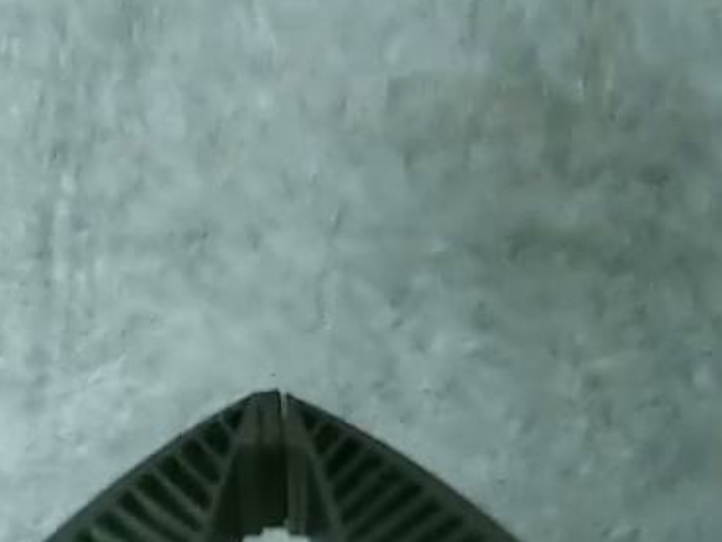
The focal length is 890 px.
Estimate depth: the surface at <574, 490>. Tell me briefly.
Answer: The camera sees the surface at <574, 490> at a depth of 9.7 inches.
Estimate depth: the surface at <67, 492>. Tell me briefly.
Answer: The camera sees the surface at <67, 492> at a depth of 9.4 inches.
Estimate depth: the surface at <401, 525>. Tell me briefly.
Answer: The camera sees the surface at <401, 525> at a depth of 4.0 inches.
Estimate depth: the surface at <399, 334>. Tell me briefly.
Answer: The camera sees the surface at <399, 334> at a depth of 9.4 inches.
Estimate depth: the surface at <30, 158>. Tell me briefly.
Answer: The camera sees the surface at <30, 158> at a depth of 8.8 inches.
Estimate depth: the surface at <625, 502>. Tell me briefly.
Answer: The camera sees the surface at <625, 502> at a depth of 9.7 inches.
